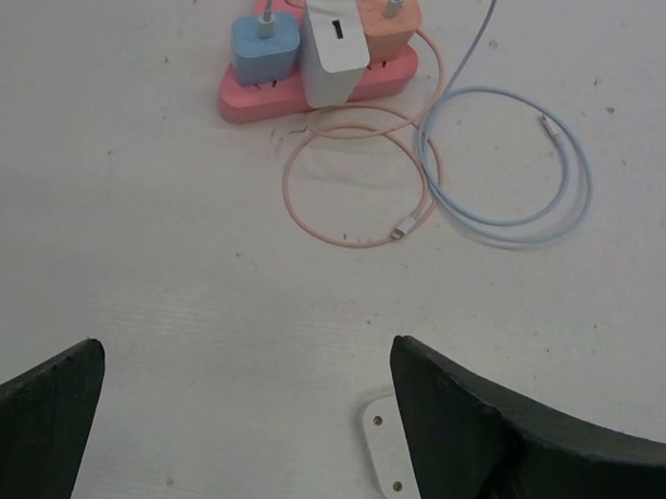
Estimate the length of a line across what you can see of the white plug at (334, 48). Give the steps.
Real size: about 4.2 cm
Edge pixels: (302, 48), (367, 48)
Apparent size = 367 - 302 = 65 px
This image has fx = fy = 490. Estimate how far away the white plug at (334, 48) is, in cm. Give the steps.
Distance = focal length * real size / apparent size = 490 * 4.2 / 65 = 31.7 cm
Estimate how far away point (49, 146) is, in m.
0.360
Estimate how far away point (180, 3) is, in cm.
40.0
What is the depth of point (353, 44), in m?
0.297
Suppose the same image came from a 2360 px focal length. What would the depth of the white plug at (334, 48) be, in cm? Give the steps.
Distance = focal length * real size / apparent size = 2360 * 4.2 / 65 = 152.5 cm
